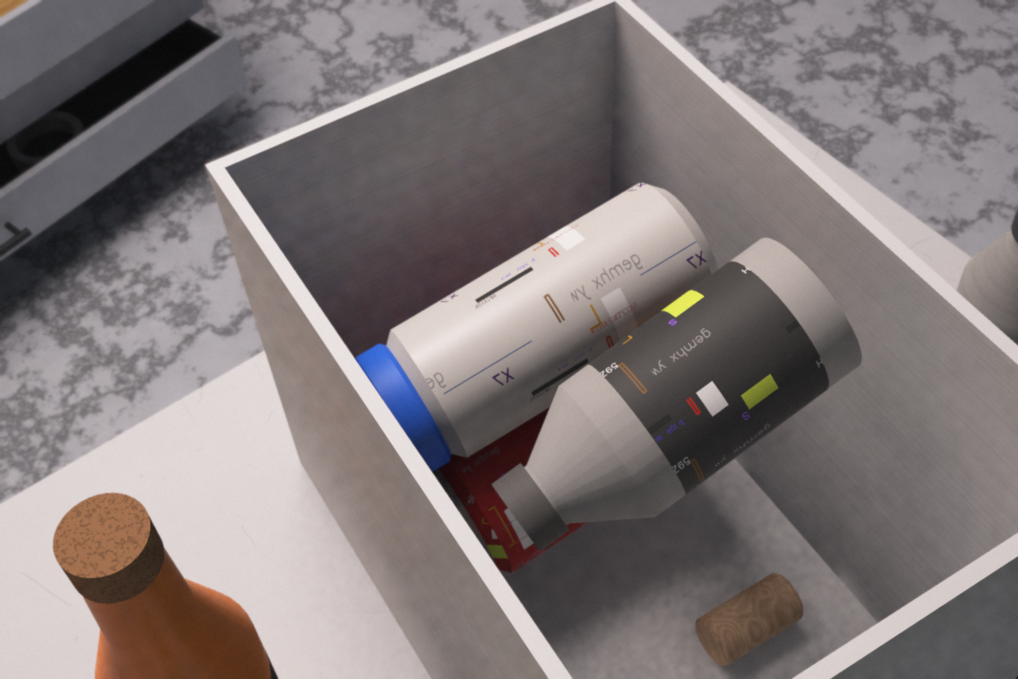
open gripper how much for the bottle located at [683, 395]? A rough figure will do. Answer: Approx. 6 cm
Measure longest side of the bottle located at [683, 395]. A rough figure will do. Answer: Approx. 13 cm
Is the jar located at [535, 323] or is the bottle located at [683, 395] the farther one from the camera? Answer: The jar
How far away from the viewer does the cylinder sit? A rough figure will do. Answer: Approx. 58 cm
